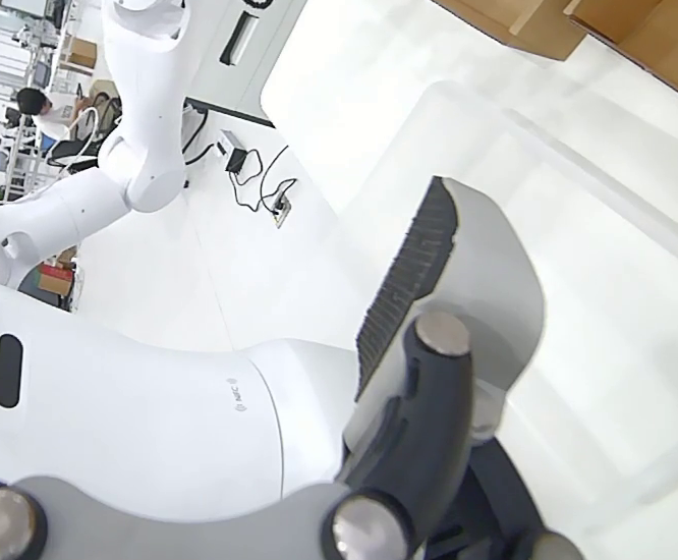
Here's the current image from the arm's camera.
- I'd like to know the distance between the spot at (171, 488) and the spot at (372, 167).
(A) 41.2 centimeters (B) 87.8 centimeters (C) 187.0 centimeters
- (A) 41.2 centimeters
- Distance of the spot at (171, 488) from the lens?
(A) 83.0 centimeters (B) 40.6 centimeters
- (B) 40.6 centimeters
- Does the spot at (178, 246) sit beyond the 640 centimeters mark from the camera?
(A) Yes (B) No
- (B) No
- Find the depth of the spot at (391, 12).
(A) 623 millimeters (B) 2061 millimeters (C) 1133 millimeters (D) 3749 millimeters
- (A) 623 millimeters
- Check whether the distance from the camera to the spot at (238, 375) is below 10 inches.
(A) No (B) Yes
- (A) No
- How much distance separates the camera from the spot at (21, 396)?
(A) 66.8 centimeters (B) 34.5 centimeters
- (B) 34.5 centimeters
